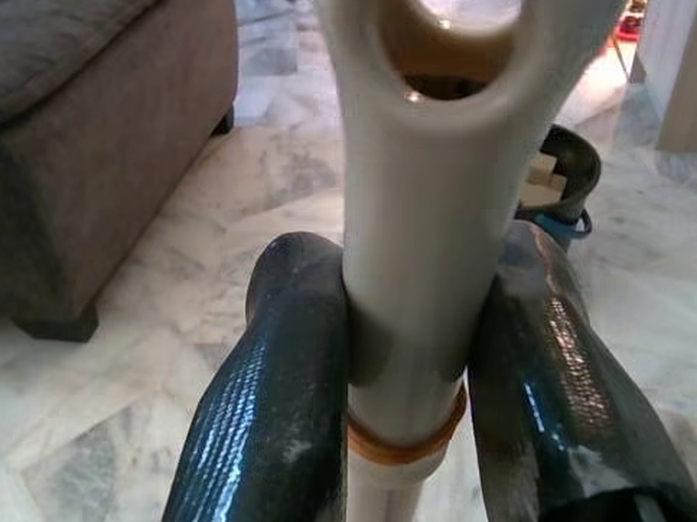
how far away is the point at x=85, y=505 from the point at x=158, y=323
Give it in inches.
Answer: Just about 13.9 in.
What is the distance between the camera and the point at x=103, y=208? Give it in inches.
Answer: Depth: 40.4 in.
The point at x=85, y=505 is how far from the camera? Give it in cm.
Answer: The camera is 89.3 cm from the point at x=85, y=505.
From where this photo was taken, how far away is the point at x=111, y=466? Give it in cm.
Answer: Depth: 93.3 cm.
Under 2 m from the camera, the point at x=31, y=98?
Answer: Yes
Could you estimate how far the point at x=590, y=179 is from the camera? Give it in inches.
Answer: Around 36.1 in.
